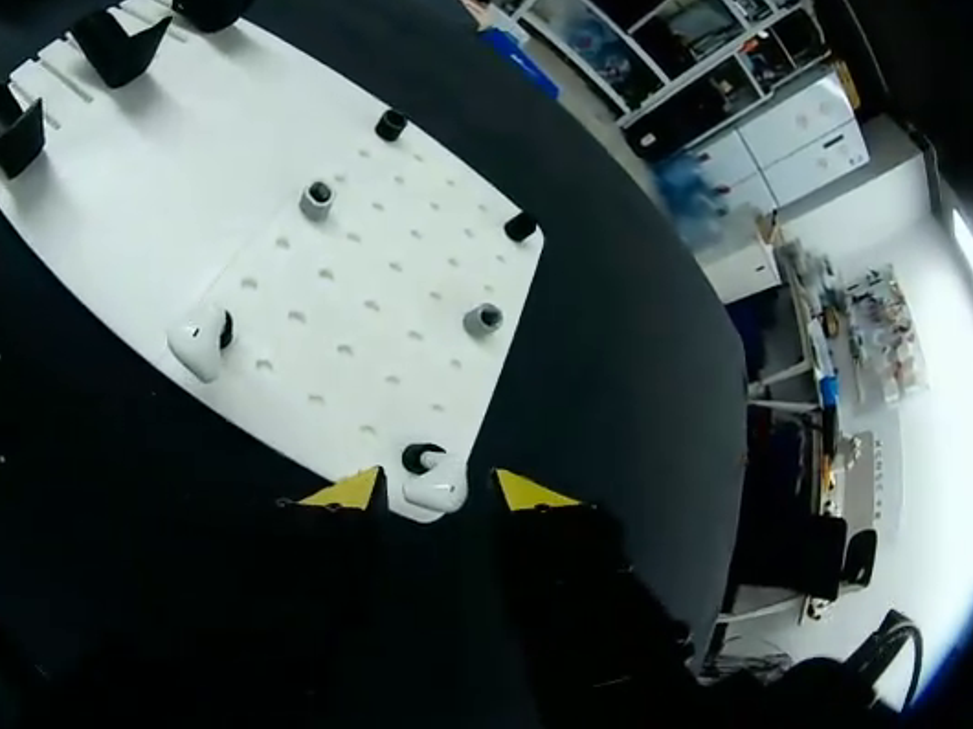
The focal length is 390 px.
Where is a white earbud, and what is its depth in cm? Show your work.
Position in the image: (437, 489)
Edge pixels: (413, 479), (465, 479)
Size in the image = 465 − 413 = 52 px
True size ≈ 1.4 cm
Depth = focal length × true size ÷ size in the image = 390 × 1.4 ÷ 52 = 10.5 cm
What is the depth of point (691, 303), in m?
0.321
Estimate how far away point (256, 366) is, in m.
0.113
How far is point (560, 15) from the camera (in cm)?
209.1
